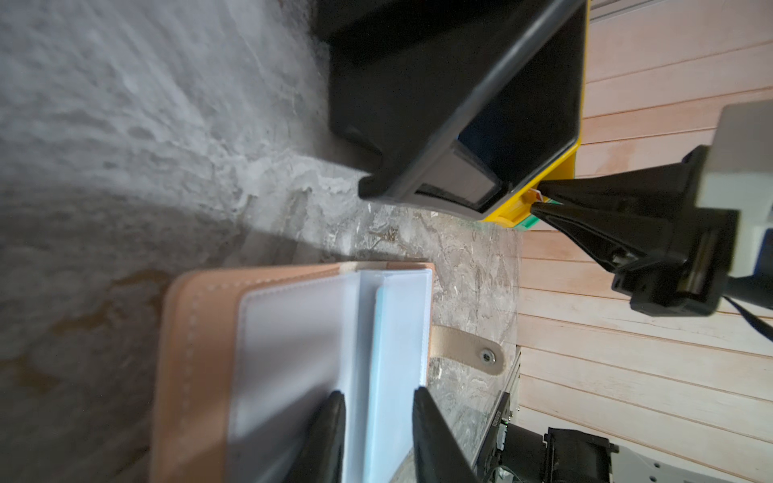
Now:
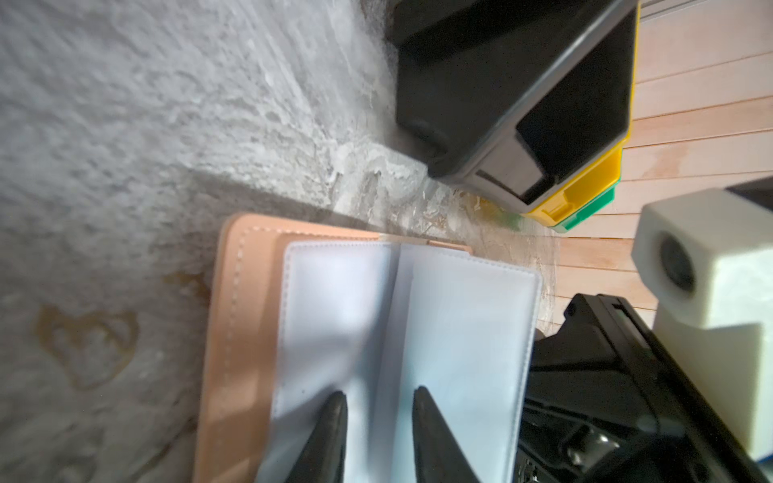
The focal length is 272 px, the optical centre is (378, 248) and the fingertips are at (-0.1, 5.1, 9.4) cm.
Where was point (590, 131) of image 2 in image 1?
[540, 138]
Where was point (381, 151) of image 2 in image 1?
[311, 165]
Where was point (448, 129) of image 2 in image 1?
[383, 142]
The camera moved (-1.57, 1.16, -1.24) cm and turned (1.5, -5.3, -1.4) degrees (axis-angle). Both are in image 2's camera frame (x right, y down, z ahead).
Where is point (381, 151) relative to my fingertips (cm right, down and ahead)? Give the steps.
In image 1: (311, 165)
Lens distortion: small
Corrected for the turn = (311, 165) rotated by (-1.5, 5.3, 1.4) degrees = (339, 173)
Shift in x = 339 - 381 = -42 px
Pixels from centre = 339 - 378 = -39 px
Depth = (focal length * move right - pixels from centre * move ahead) / shift = (272 * (-1.57) - (-39) * (-1.24)) / (-42) = (-427.04 - 48.36) / (-42) = -475.4 / (-42) = 11.3 cm
Right of the camera: about 0.1 cm
Down from the camera: about -3.8 cm
From the fingertips = (right, down, depth) - fingertips = (0.1, -3.8, 11.3) - (-0.1, 5.1, 9.4) = (0.2, -8.9, 1.9) cm
Would the fingertips close on that exact spot? no
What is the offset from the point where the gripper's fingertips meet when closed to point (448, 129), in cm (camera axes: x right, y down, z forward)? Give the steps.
In image 1: (383, 142)
Lens distortion: small
Corrected for the turn = (383, 142) rotated by (-1.5, 5.3, 1.4) degrees = (411, 150)
Shift in x = 411 - 448 = -37 px
Pixels from centre = 411 - 378 = 33 px
Depth = (focal length * move right - pixels from centre * move ahead) / shift = (272 * (-1.57) - 33 * (-1.24)) / (-37) = (-427.04 - (-40.92)) / (-37) = -386.12 / (-37) = 10.4 cm
Right of the camera: about 2.7 cm
Down from the camera: about -4.3 cm
From the fingertips = (right, down, depth) - fingertips = (2.7, -4.3, 10.4) - (-0.1, 5.1, 9.4) = (2.8, -9.4, 1.0) cm
Would the fingertips close on that exact spot? no
